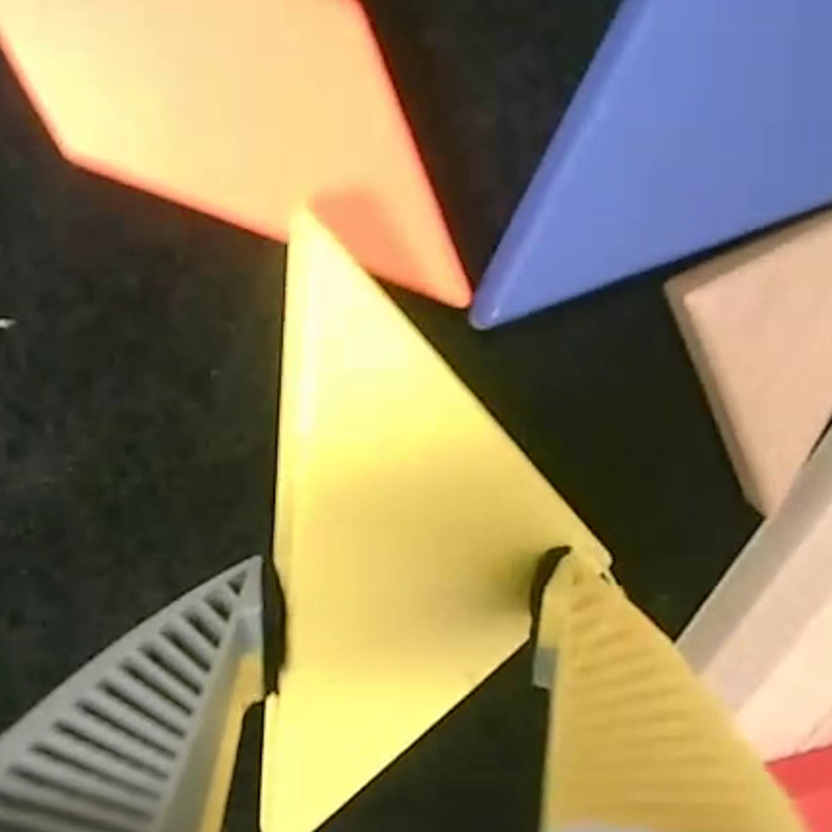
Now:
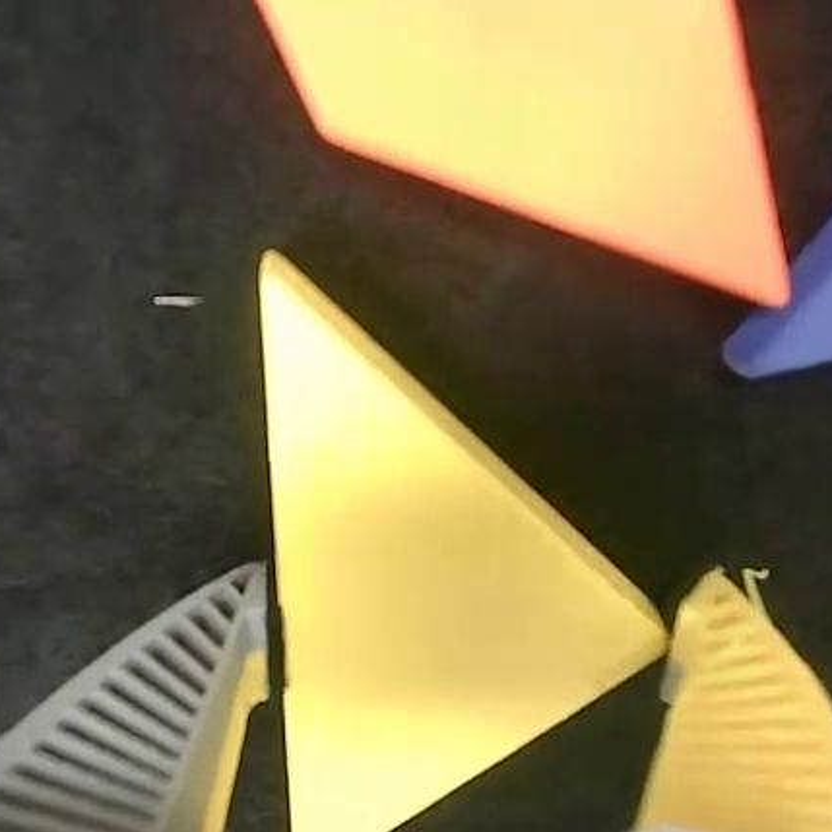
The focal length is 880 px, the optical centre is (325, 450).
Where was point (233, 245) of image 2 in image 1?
[33, 272]
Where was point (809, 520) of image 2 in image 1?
[582, 464]
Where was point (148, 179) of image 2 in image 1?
out of view
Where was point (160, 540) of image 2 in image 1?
[18, 543]
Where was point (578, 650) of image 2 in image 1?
[396, 602]
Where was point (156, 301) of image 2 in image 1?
out of view
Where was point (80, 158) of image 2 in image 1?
out of view
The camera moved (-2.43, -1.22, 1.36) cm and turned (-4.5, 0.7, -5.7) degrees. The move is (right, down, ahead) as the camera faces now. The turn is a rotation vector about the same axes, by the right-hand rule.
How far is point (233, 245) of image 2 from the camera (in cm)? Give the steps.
In image 1: (33, 272)
Lens distortion: small
Without the rotation = (33, 272) rotated by (4.5, -0.7, 5.7) degrees = (38, 168)
Disparity in x = 38 - 233 = -195 px
Pixels from centre = 38 - 325 = -287 px
Depth = (focal length · move right - pixels from centre · move ahead) / disparity = (880 · (-2.43) - (-287) · 1.36) / (-195) = (-2138.4 - (-390.32)) / (-195) = -1748.08 / (-195) = 9.0 cm
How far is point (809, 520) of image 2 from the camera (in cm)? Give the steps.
In image 1: (582, 464)
Lens distortion: small
Without the rotation = (582, 464) rotated by (4.5, -0.7, 5.7) degrees = (571, 420)
Disparity in x = 571 - 809 = -238 px
Pixels from centre = 571 - 325 = 246 px
Depth = (focal length · move right - pixels from centre · move ahead) / disparity = (880 · (-2.43) - 246 · 1.36) / (-238) = (-2138.4 - 334.56) / (-238) = -2472.96 / (-238) = 10.4 cm
